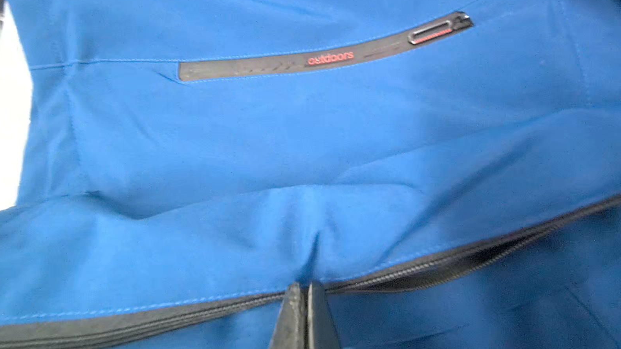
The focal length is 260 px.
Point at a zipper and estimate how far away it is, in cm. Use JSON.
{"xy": [371, 50], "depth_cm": 15.1}
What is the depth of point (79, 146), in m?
0.146
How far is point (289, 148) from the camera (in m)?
0.134
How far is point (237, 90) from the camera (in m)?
0.151
